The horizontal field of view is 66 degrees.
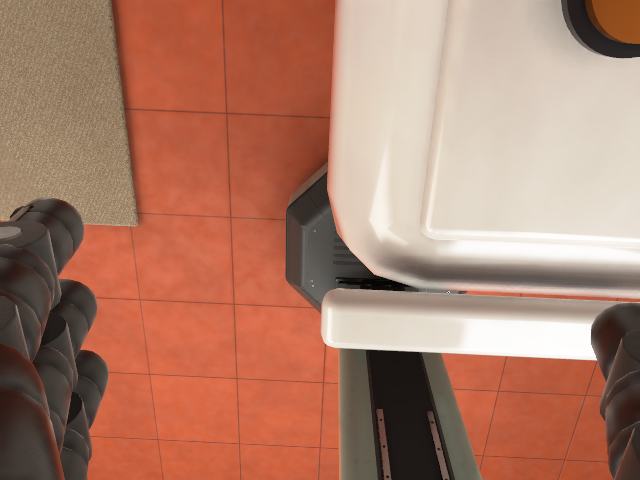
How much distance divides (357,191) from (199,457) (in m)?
1.739

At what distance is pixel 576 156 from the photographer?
538 millimetres

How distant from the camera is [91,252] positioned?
1.622 metres

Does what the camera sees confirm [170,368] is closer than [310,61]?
No

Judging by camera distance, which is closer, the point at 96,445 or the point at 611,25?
the point at 611,25

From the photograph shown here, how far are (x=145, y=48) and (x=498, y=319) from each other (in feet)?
3.969

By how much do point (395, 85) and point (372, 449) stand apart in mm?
586

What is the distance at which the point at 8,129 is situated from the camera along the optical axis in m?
1.437

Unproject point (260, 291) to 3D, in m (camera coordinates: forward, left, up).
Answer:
(1.665, 0.200, -0.174)

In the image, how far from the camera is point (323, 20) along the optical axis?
131.9cm

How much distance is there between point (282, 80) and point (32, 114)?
726mm

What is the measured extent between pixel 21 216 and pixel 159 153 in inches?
57.23

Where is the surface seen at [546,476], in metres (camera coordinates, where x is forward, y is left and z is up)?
(1.977, -0.906, -0.946)

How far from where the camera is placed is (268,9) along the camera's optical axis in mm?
1312

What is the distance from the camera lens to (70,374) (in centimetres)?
10.6

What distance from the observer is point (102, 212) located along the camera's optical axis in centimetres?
153.6

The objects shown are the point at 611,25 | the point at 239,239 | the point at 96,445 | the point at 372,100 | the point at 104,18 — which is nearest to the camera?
the point at 611,25

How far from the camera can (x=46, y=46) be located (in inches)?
52.81

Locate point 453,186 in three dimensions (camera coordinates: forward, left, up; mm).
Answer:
(555, -150, 60)

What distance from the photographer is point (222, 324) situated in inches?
67.83

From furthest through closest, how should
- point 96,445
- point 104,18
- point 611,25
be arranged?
point 96,445 → point 104,18 → point 611,25

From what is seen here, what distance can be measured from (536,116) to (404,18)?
0.566 feet

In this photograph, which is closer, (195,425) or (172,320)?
(172,320)
